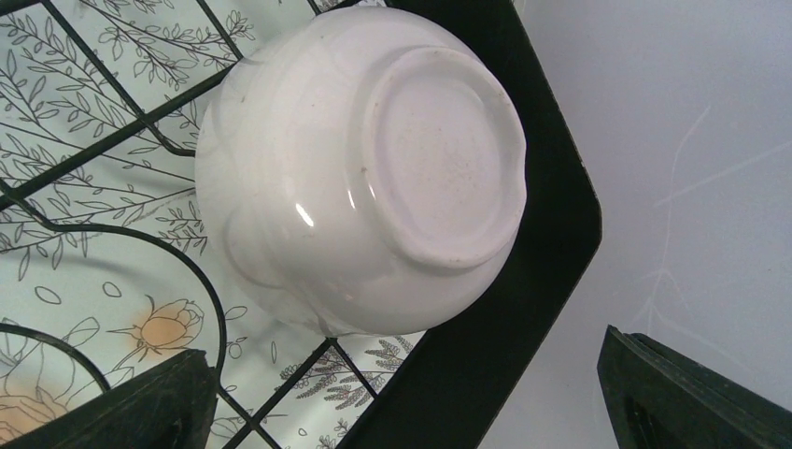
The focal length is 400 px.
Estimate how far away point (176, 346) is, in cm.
13.7
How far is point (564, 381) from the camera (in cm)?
20.1
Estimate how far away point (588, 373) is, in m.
0.194
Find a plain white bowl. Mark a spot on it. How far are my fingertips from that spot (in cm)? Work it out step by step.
Where the fingertips would meet: at (405, 371), depth ≈ 9.5 cm
Plain white bowl: at (361, 158), depth ≈ 9.0 cm
Ahead = object depth - fingertip depth = 9.0 - 9.5 = -0.5 cm
Right of the fingertips ≈ -1.0 cm
Down from the fingertips ≈ -5.0 cm
Distance = √(ahead² + right² + down²) = √((-0.5)² + (-1.0)² + (-5.0)²) = 5.1 cm
